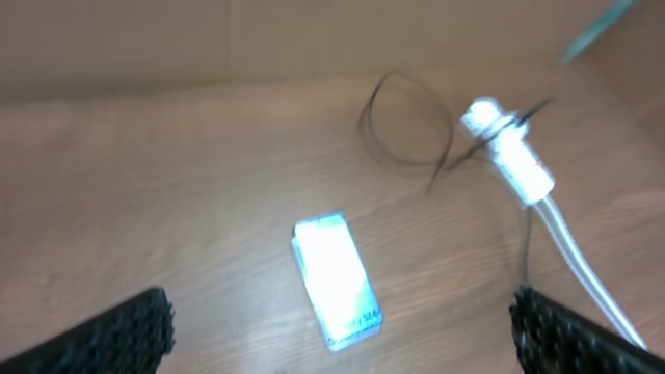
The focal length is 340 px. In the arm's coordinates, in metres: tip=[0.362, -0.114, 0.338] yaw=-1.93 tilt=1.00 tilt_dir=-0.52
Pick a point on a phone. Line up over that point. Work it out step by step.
Phone: at (343, 297)
Spot straight below the gripper: (256, 362)
Offset right in the image ≈ 0.099 m
Offset up in the image ≈ 0.078 m
Image right, in the arm's axes = (cos(yaw), sin(yaw)) = (cos(-1.93), sin(-1.93)) = (-0.352, -0.936)
Image up, in the arm's axes = (-sin(yaw), cos(yaw)) = (0.936, -0.352)
Move = offset right × image right + offset up × image up = 0.099 × (-0.352, -0.936) + 0.078 × (0.936, -0.352) = (0.038, -0.120) m
Goal = tip + move = (0.362, -0.114) + (0.038, -0.120) = (0.400, -0.234) m
Distance to move = √(0.038² + (-0.120)²) = 0.126 m
Lined up before the move (within 0.02 m)? 0.126 ≥ 0.02, so no
